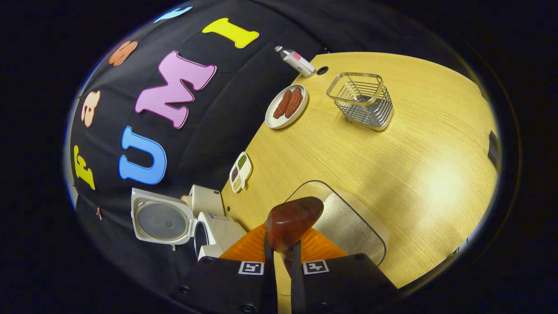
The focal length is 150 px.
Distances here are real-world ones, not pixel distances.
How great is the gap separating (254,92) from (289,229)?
71.2 centimetres

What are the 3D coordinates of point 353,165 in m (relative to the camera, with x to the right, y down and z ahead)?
(0.145, 0.019, 0.259)

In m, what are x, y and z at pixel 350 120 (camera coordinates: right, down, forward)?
(0.158, -0.093, 0.290)

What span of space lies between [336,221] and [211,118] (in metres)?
0.670

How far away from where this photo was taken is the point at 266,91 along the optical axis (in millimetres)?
673

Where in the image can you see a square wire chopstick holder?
(363, 100)

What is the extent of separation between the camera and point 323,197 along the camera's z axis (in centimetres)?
28.2

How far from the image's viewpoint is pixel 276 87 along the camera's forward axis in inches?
26.80

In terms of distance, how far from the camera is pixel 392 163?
0.197m

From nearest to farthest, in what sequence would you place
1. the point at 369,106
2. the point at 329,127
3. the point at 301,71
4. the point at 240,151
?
the point at 369,106, the point at 329,127, the point at 301,71, the point at 240,151

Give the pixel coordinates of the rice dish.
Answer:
(353, 228)

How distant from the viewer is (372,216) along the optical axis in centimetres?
19.1

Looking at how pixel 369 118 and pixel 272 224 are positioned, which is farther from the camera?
pixel 369 118

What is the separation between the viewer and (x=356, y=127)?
0.919 feet

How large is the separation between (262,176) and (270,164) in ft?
0.167

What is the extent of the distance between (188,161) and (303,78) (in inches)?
27.81

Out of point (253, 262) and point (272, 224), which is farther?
point (272, 224)

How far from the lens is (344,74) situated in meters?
0.210

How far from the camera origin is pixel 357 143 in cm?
26.8
